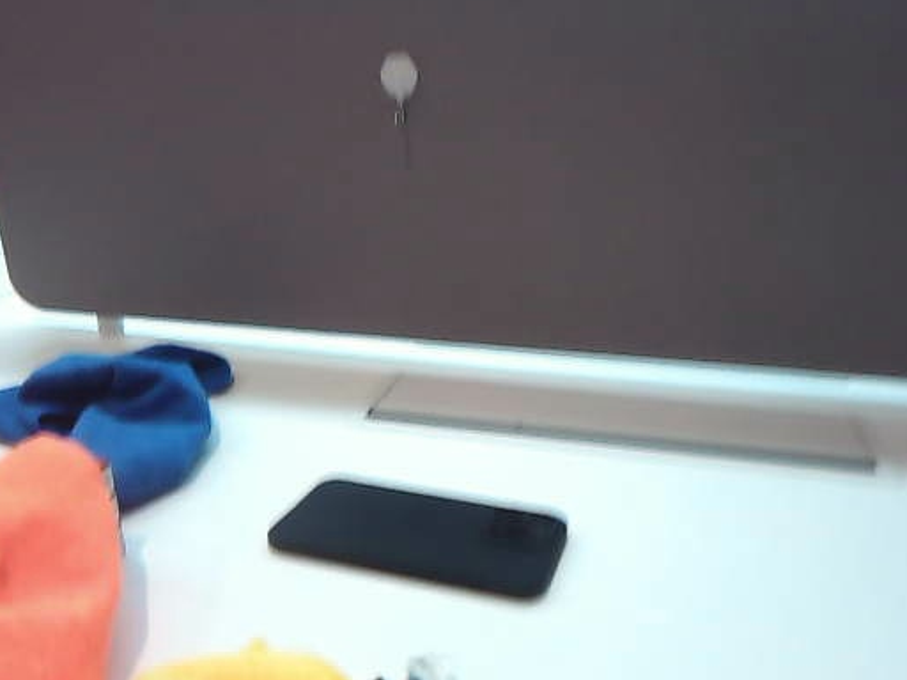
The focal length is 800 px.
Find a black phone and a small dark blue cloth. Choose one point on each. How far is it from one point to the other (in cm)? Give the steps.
Black phone: at (459, 542), depth ≈ 45.2 cm
Small dark blue cloth: at (137, 408), depth ≈ 56.9 cm
Gap in the image plane ≈ 24.0 cm
Depth gap = 56.9 - 45.2 = 11.7 cm
Straight-line distance = √(gap in the image plane² + depth gap²) = √(24.0² + 11.7²) = 26.7 cm
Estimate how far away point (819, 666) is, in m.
0.372
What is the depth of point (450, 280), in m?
0.706
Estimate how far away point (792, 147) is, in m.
0.607
